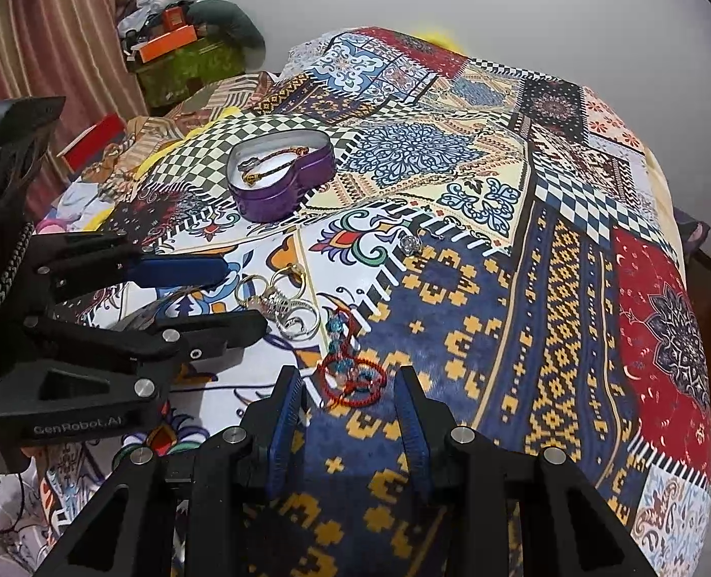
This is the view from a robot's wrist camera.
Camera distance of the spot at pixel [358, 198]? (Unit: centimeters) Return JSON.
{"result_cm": 24.3}

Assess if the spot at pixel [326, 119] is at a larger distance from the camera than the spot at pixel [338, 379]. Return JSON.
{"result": true}

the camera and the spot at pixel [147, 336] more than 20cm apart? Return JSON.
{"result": false}

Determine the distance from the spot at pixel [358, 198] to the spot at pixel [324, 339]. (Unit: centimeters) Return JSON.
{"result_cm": 14.2}

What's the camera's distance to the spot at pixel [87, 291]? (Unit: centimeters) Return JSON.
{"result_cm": 10.9}

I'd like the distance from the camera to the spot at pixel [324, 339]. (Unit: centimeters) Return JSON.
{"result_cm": 13.8}

